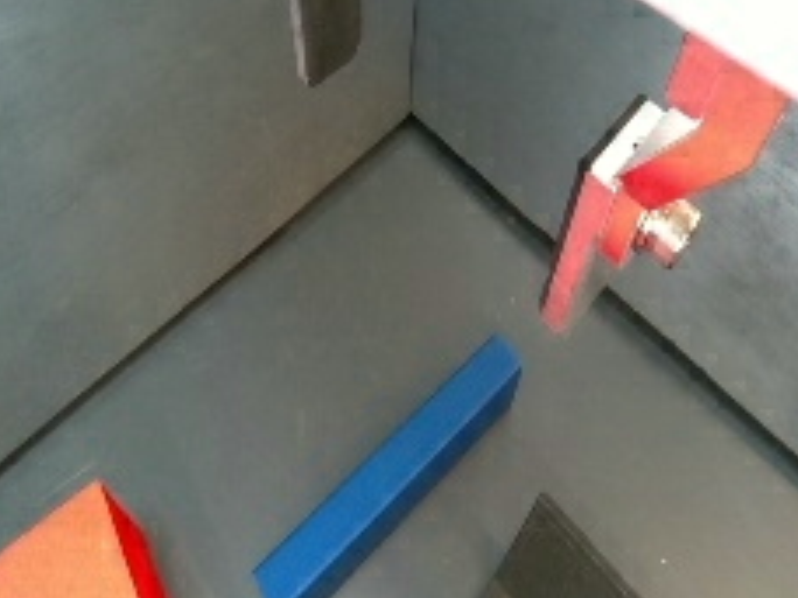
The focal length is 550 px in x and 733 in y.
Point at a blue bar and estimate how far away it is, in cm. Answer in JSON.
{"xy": [327, 547], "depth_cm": 24.2}
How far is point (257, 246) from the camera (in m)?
0.361
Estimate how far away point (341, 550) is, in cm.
24.2
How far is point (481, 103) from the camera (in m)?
0.383
